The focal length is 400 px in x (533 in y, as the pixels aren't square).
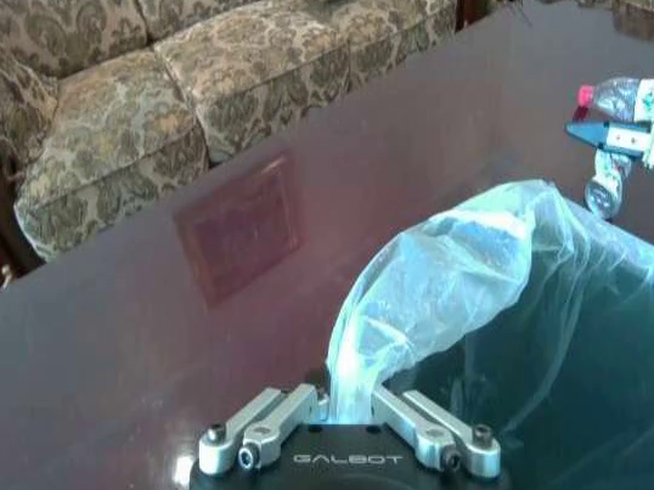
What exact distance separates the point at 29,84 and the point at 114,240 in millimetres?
718

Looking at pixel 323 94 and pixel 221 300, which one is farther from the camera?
pixel 323 94

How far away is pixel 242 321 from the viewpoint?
0.614 meters

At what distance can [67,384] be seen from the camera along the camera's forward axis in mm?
575

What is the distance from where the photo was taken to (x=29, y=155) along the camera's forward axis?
1.083 m

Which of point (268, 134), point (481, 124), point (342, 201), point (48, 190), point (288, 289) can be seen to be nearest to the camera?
point (288, 289)

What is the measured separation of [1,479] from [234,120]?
90.3cm

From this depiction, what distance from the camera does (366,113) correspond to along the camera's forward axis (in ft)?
3.175

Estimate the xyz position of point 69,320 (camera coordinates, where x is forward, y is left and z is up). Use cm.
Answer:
(65.6, 43.9, -9.6)

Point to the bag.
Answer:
[450,274]

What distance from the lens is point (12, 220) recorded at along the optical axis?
105.0 cm

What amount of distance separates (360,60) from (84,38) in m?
0.998

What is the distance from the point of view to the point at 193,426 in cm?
51.2

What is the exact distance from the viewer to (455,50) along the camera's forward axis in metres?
1.114

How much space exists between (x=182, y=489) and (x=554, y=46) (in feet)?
3.767

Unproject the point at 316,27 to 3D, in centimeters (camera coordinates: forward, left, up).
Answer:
(139.2, 3.9, 57.4)

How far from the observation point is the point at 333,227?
72.5 centimetres

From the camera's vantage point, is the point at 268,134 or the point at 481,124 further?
the point at 268,134
